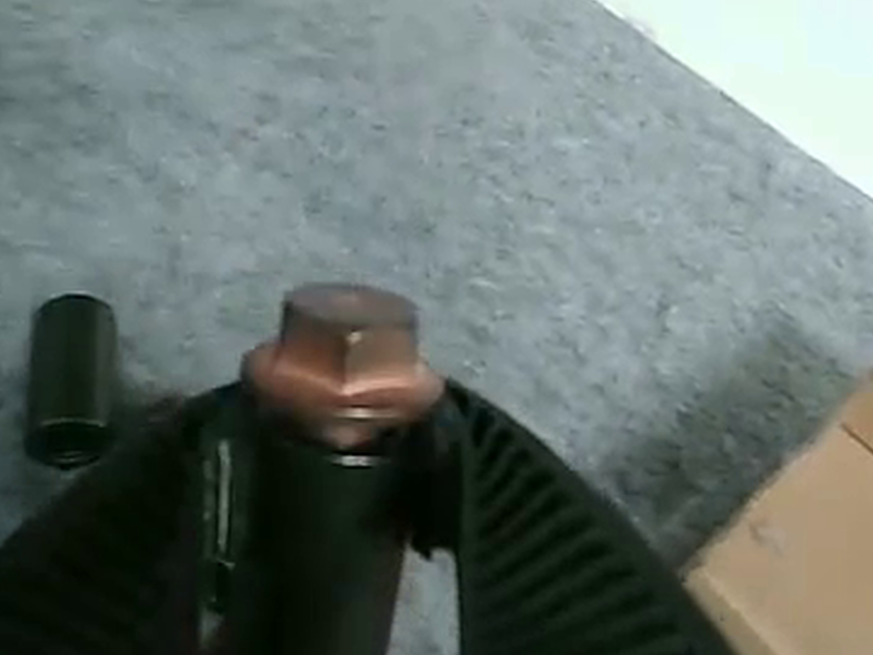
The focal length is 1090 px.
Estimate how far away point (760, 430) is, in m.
0.316
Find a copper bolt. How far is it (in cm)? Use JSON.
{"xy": [347, 374], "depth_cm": 11.3}
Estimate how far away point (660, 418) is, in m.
0.303
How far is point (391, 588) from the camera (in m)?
0.123
